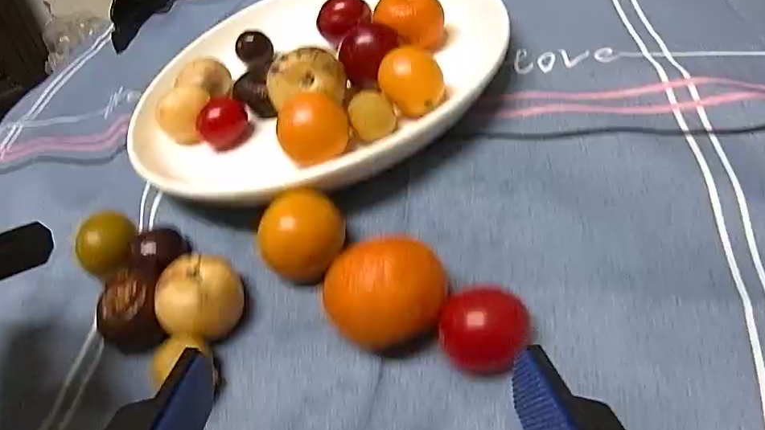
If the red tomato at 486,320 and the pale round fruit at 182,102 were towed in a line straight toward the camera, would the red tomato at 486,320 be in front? Yes
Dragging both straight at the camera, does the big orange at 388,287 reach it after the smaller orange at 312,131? No
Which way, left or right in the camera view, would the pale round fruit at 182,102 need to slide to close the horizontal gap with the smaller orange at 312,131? Right
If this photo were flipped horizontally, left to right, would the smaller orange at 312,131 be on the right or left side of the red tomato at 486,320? Right
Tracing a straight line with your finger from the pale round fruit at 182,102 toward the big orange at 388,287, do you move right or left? Right
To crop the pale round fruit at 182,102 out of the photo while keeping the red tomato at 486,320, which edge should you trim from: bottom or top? Top
